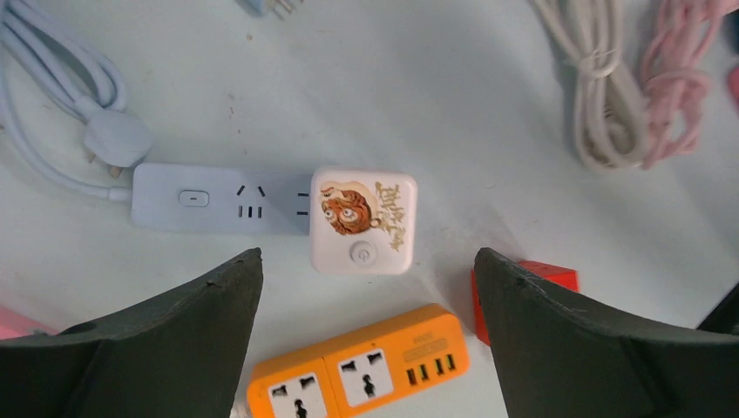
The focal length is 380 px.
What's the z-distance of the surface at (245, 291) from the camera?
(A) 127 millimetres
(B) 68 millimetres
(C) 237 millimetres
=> A
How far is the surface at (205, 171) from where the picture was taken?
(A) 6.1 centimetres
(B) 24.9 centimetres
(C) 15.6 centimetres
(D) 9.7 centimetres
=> B
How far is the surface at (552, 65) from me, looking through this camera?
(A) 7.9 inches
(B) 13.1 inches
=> B
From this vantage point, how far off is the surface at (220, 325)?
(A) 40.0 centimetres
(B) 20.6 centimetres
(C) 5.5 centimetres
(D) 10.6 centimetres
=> D
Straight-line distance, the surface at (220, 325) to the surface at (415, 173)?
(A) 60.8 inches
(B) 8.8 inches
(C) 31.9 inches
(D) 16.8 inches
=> B
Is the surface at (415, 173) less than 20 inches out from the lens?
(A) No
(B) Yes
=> B
